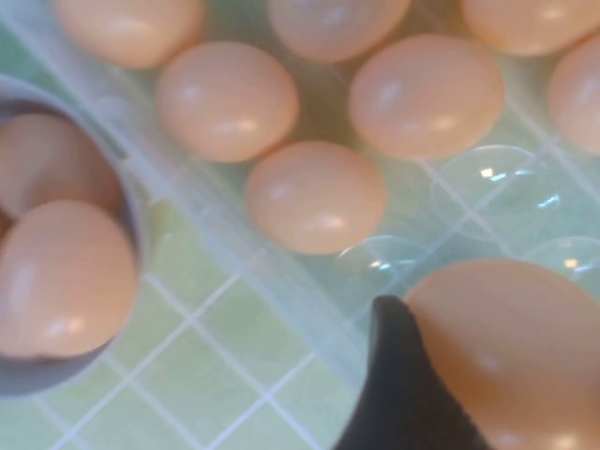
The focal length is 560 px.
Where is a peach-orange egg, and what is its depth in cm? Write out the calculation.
Pixel: (129, 33)
Endpoints: (68, 34), (201, 34)
Size in the image = 201 - 68 = 133 px
Real size ≈ 4.7 cm
Depth = focal length * real size / size in the image = 560 * 4.7 / 133 = 19.8 cm
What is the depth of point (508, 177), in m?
0.228
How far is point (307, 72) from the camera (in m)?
0.233
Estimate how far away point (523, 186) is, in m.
0.228
